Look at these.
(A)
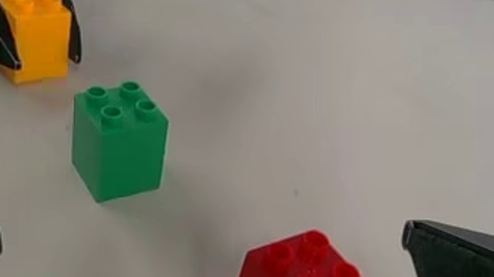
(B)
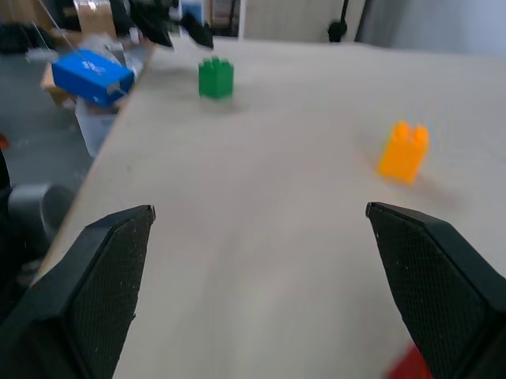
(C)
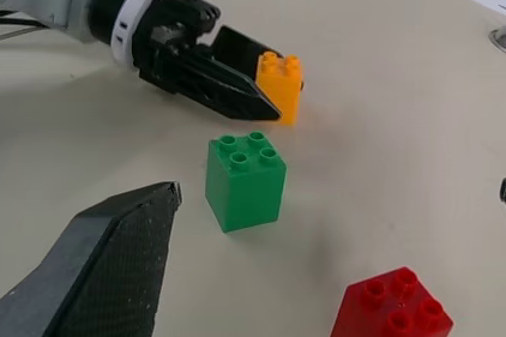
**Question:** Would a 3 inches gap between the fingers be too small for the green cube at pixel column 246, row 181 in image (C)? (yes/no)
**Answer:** No

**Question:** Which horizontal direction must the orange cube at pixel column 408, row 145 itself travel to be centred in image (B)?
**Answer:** Left

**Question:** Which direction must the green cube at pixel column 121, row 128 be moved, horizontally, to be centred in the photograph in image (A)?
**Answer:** Right

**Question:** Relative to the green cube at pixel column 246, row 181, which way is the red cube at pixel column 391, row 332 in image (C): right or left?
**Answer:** Right

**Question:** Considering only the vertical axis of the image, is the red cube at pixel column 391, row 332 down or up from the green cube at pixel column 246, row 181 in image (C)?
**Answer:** Down

